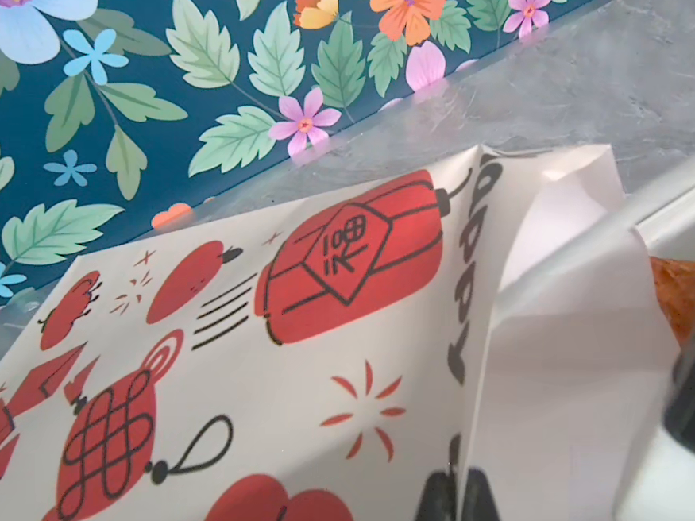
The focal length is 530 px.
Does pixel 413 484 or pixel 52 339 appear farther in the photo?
pixel 52 339

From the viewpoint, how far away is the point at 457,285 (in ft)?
0.410

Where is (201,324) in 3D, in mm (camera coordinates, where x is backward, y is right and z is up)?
(-189, -44, -18)

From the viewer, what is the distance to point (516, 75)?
44.3cm

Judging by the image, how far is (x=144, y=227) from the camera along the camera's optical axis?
1.586 feet

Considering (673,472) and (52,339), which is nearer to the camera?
(673,472)

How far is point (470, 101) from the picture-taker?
0.442m

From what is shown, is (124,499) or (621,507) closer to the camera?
(621,507)

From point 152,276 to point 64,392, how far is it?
46 mm

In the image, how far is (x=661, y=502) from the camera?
0.084 metres

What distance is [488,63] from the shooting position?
48.2 centimetres

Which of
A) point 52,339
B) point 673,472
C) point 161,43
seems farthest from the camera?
point 161,43

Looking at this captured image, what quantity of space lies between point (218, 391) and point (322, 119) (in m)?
0.352

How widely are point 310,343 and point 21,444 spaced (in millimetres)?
125

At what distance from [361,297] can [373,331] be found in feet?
0.039

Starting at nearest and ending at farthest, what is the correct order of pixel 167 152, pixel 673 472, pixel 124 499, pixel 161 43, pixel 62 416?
1. pixel 673 472
2. pixel 124 499
3. pixel 62 416
4. pixel 161 43
5. pixel 167 152

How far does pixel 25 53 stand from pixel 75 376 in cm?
24.8

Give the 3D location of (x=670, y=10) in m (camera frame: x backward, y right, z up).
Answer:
(-0.433, 0.303, 0.220)

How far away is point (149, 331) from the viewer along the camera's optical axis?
20.9 centimetres

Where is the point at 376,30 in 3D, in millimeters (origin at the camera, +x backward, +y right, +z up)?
(-446, 25, 185)

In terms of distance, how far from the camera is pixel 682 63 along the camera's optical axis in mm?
391

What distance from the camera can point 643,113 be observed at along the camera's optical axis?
1.232 ft

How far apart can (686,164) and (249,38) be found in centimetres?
33.2
